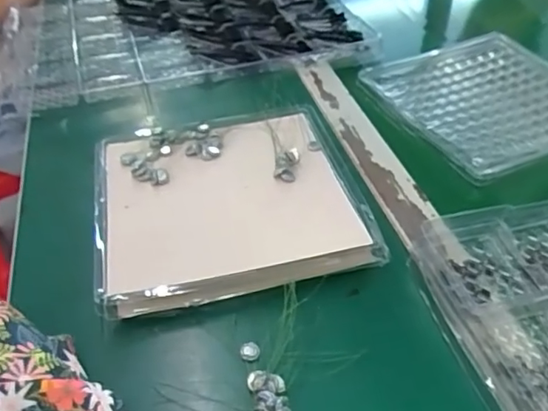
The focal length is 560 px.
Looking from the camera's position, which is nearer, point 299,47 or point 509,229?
point 509,229

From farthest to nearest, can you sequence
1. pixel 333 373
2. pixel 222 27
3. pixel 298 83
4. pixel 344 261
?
1. pixel 222 27
2. pixel 298 83
3. pixel 344 261
4. pixel 333 373

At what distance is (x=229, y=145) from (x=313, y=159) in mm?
79

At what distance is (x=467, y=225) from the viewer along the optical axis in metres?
0.414

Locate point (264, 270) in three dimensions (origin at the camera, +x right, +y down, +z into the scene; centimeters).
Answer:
(-0.7, 4.6, 39.8)

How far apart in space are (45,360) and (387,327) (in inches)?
8.60

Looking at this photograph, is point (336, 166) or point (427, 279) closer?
point (427, 279)

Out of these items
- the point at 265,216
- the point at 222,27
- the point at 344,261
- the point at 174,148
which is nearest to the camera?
the point at 344,261

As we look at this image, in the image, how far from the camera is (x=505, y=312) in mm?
368

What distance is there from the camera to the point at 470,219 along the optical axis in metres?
0.412

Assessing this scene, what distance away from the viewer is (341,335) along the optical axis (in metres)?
0.380

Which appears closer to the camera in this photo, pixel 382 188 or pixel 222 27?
pixel 382 188

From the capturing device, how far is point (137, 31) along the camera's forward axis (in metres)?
0.758

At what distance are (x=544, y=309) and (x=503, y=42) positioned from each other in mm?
442

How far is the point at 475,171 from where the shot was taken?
51.6cm

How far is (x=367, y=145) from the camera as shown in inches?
21.66

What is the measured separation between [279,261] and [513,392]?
0.168 metres

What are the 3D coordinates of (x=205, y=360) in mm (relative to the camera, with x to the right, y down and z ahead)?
(-45, 102, 372)

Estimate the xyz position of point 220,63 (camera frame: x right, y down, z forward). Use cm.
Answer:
(-6.4, -16.9, 66.3)

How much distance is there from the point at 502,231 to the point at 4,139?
3.052ft

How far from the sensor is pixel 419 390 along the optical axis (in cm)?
35.1

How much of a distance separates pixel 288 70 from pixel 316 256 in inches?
12.61

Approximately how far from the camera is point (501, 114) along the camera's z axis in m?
0.595
